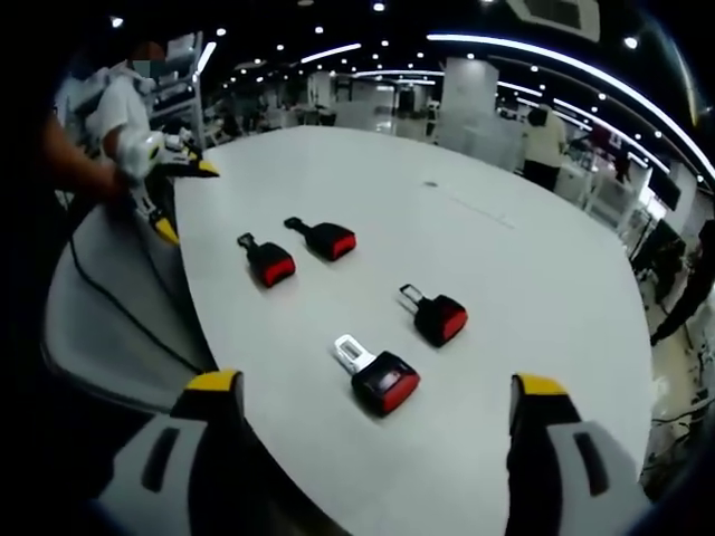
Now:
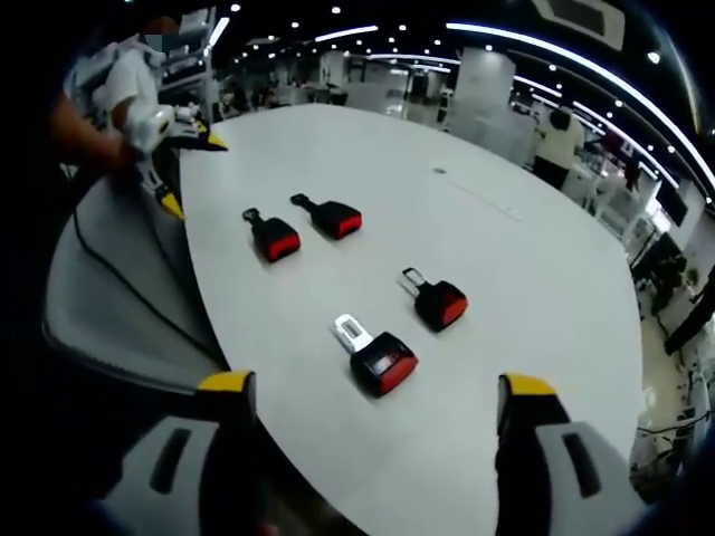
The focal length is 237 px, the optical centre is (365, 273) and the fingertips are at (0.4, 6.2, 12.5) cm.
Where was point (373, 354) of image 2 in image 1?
[375, 374]
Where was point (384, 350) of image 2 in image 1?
[385, 369]
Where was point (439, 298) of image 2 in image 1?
[438, 313]
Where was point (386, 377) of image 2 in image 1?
[388, 397]
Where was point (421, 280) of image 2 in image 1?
[419, 296]
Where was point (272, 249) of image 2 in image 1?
[268, 274]
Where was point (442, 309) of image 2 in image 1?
[442, 324]
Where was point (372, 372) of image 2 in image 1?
[374, 392]
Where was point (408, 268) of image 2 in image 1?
[405, 285]
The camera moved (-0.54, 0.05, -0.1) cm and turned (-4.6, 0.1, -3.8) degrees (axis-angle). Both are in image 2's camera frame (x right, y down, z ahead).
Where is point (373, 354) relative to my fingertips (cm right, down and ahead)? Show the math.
In image 1: (375, 374)
Lens distortion: small
Without the rotation = (375, 374) rotated by (4.6, -0.1, 3.8) degrees = (368, 353)
Disparity in x = 368 - 373 = -5 px, too small to triangulate
Depth by eye ≈ 20.3 cm
Right of the camera ≈ 0.8 cm
Down from the camera ≈ 7.2 cm
Offset = (right, down, depth) - fingertips = (0.8, 7.2, 20.3) - (0.4, 6.2, 12.5) = (0.4, 1.0, 7.8) cm
Between the fingers? no
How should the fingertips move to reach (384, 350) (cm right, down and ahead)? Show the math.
In image 1: (385, 369)
Lens distortion: small
Without the rotation = (385, 369) rotated by (4.6, -0.1, 3.8) degrees = (378, 349)
Disparity in x = 378 - 384 = -6 px, too small to triangulate
Depth by eye ≈ 20.7 cm
Right of the camera ≈ 1.8 cm
Down from the camera ≈ 6.9 cm
Offset = (right, down, depth) - fingertips = (1.8, 6.9, 20.7) - (0.4, 6.2, 12.5) = (1.4, 0.7, 8.2) cm
Between the fingers? no
